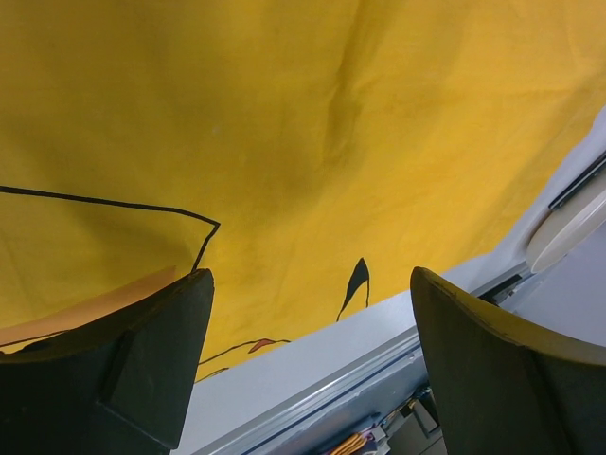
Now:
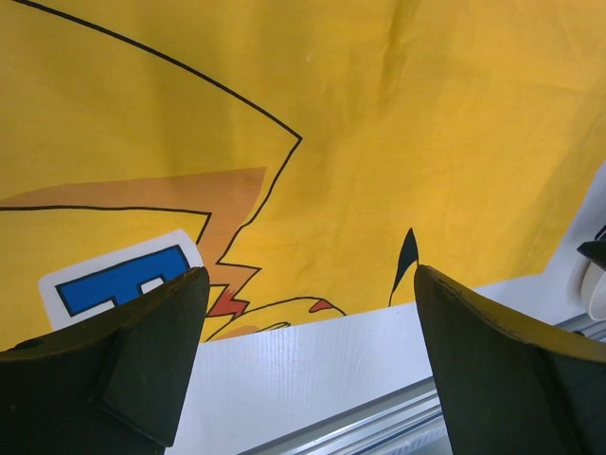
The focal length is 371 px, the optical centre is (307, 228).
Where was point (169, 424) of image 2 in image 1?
on the gripper
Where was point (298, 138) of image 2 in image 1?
[214, 223]
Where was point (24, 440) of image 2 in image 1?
on the gripper
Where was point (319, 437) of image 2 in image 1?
[270, 418]
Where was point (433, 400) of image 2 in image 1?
[379, 361]
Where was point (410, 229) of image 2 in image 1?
[361, 259]
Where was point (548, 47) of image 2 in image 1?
[542, 53]
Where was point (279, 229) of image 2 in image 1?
hidden
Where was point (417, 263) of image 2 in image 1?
[367, 282]
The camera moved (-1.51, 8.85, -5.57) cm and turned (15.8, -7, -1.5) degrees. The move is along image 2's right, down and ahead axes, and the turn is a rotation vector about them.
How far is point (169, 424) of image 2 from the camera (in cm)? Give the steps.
In image 1: it moves with the camera, so can't triangulate
Depth by eye ≈ 10.9 cm
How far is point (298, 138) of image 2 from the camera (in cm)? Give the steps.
In image 1: (214, 223)
Lens distortion: small
Corrected for the turn = (214, 223) rotated by (-15.8, 7, 1.5) degrees = (258, 325)
Disparity in y = 325 − 138 = 187 px
Pixels from centre = 325 − 228 = 97 px
Depth = (focal length × move down − pixels from centre × move ahead) / disparity = (371 × 8.85 − 97 × (-5.57)) / 187 = (3283.35 − (-540.29)) / 187 = 3823.64 / 187 = 20.4 cm
